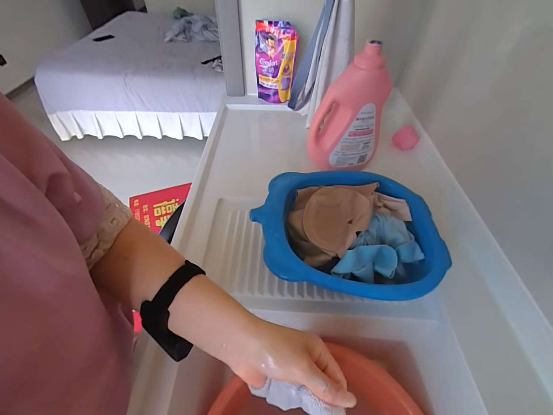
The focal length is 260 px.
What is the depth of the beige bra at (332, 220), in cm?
47.6
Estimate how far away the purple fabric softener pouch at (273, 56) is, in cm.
79.9
